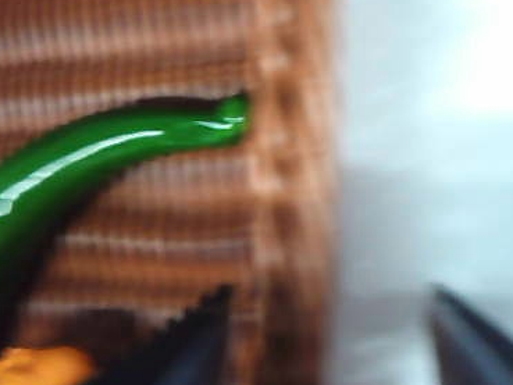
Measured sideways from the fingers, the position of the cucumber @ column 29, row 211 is 0.083 m to the left.
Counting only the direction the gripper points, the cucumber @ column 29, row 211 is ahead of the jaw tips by 0.052 m.
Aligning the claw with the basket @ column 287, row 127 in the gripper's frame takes 0.010 m to the left and 0.037 m up.
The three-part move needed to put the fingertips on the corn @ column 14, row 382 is 0.081 m to the left, 0.033 m down and 0.026 m forward.
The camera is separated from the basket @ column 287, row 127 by 0.124 m.
